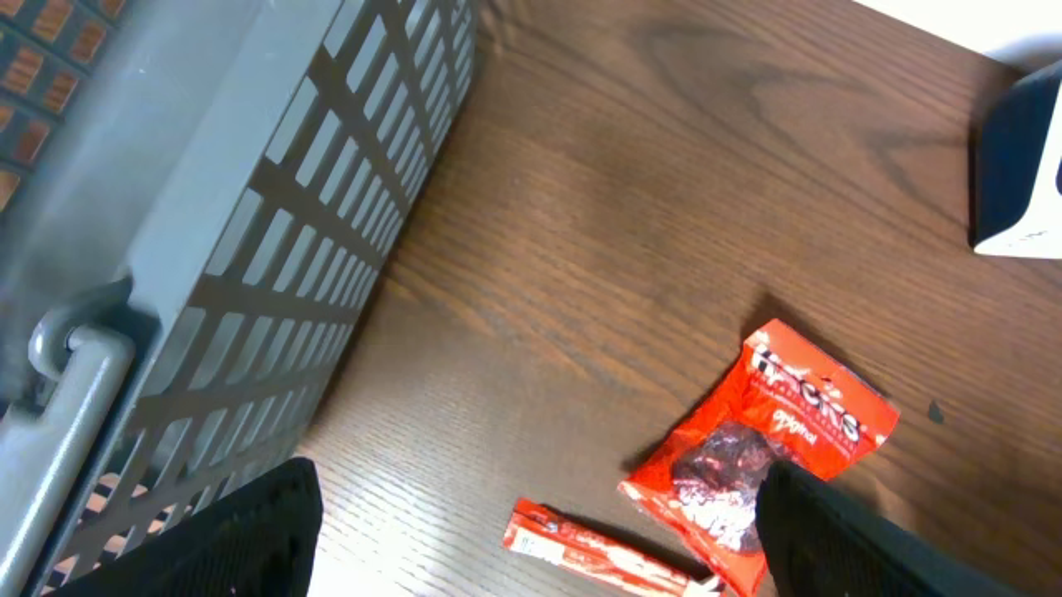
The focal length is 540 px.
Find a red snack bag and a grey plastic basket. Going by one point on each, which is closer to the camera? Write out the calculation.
Red snack bag: at (790, 408), depth: about 34.8 cm
Grey plastic basket: at (304, 58), depth: about 12.2 cm
Depths: 12.2 < 34.8
Answer: grey plastic basket
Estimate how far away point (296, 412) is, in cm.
29.3
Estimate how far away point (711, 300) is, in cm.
38.7
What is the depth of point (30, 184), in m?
0.354
